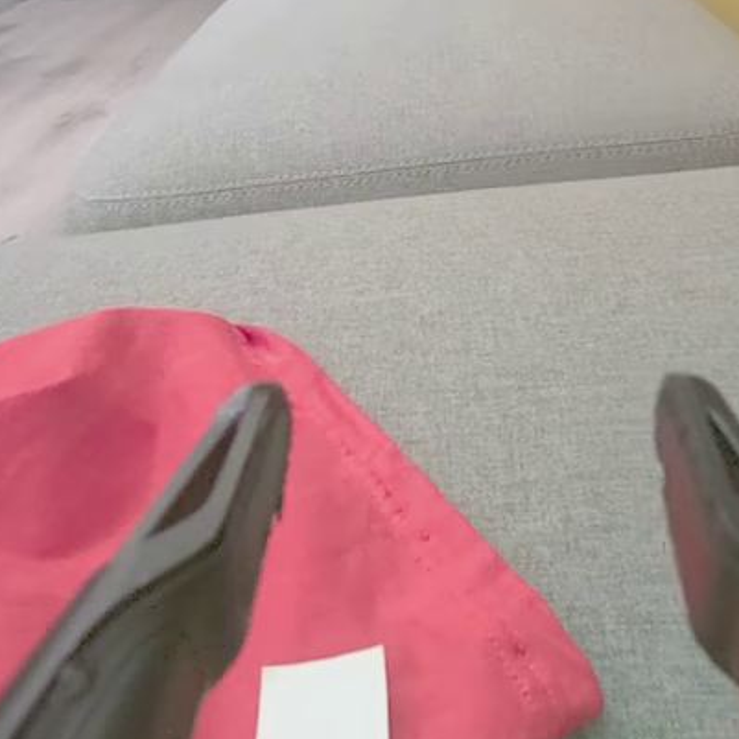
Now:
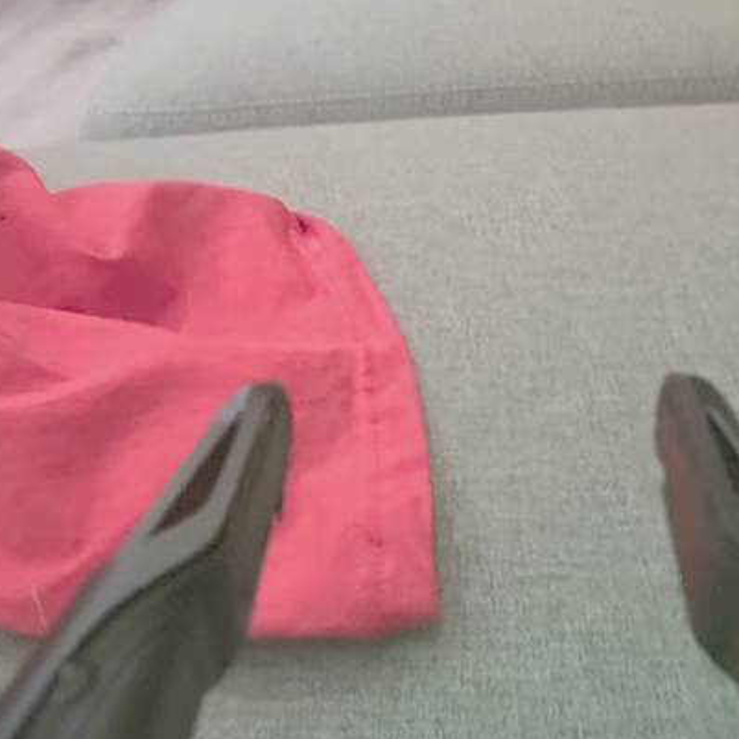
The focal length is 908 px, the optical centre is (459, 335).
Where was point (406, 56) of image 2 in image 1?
[381, 130]
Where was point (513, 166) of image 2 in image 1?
[485, 253]
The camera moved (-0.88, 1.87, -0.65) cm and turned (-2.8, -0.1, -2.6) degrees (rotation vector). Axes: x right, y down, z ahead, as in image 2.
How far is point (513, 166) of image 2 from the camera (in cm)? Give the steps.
Match in image 1: (485, 253)
Lens distortion: small
With the camera's turn undone = (485, 253) rotated by (2.8, 0.1, 2.6) degrees = (491, 209)
Shift in y = 209 - 166 = 43 px
Pixels from centre = 209 - 335 = -126 px
Depth = (focal length * move down - pixels from centre * move ahead) / shift = (908 * 1.87 - (-126) * (-0.65)) / 43 = (1697.96 - 81.9) / 43 = 1616.06 / 43 = 37.6 cm
